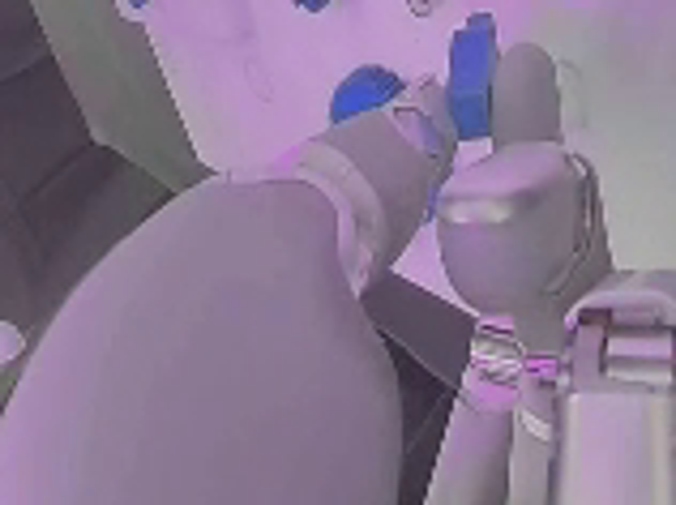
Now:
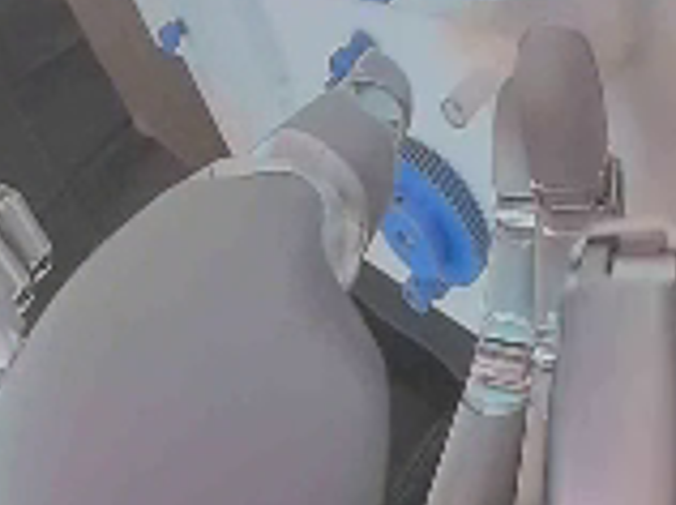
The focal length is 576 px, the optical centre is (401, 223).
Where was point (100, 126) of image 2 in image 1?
[56, 148]
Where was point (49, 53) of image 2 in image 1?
[8, 69]
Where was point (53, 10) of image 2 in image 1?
[15, 26]
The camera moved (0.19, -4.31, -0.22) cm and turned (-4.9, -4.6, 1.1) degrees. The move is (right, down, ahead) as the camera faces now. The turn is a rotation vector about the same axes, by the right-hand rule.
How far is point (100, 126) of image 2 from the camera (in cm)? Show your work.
Same point in image 1: (56, 148)
Lens distortion: too large to triangulate
Depth ≈ 120.0 cm
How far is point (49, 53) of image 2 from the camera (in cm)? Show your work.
Same point in image 1: (8, 69)
Lens distortion: too large to triangulate
Depth ≈ 103.7 cm
